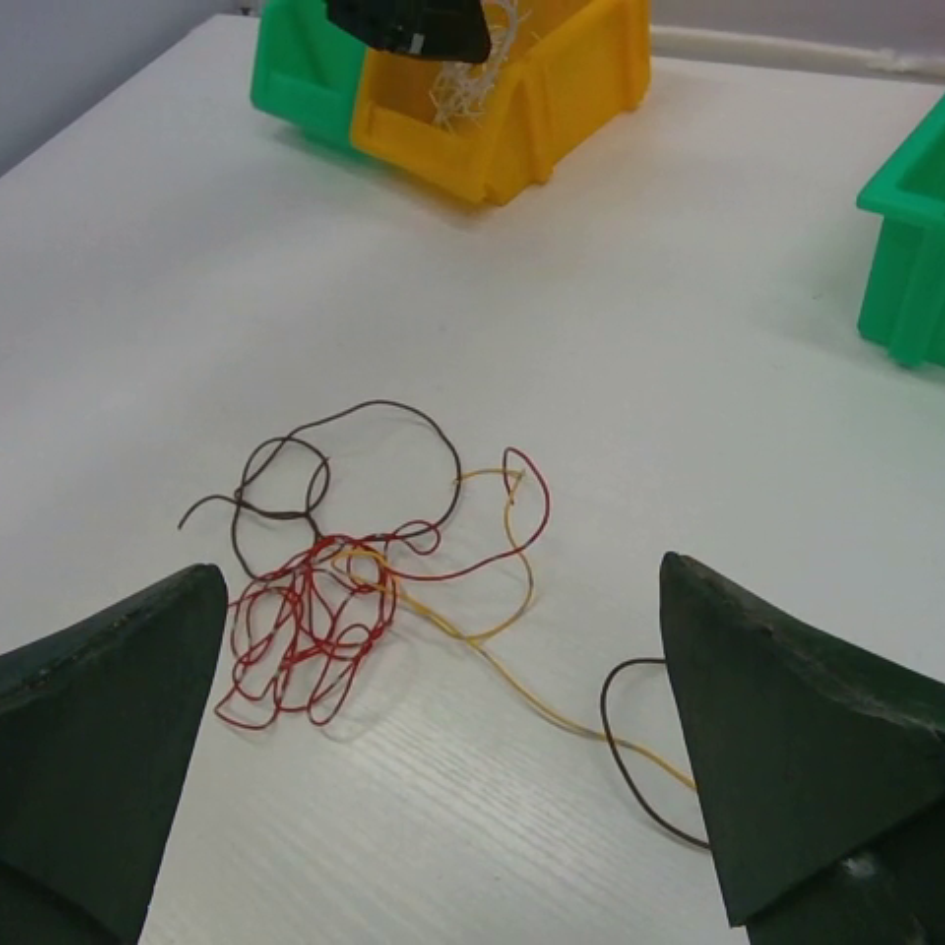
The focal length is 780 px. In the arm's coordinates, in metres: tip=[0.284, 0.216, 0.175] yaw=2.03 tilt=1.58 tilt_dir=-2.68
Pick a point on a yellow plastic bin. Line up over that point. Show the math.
Yellow plastic bin: at (577, 67)
Where the gripper would land: (553, 822)
Gap right in the picture ≈ 0.055 m
Gap up in the picture ≈ 0.389 m
Picture right, in the arm's axes = (cos(yaw), sin(yaw)) = (cos(2.03), sin(2.03)) = (-0.443, 0.896)
Picture up, in the arm's axes = (-sin(yaw), cos(yaw)) = (-0.896, -0.443)
Move = gap right * picture right + gap up * picture up = 0.055 * (-0.443, 0.896) + 0.389 * (-0.896, -0.443) = (-0.373, -0.123) m
Goal = tip + move = (0.284, 0.216) + (-0.373, -0.123) = (-0.089, 0.093) m
Distance to move = sqrt((-0.373)^2 + (-0.123)^2) = 0.393 m
Lined up before moving (within 0.02 m)? 0.393 >= 0.02, so no
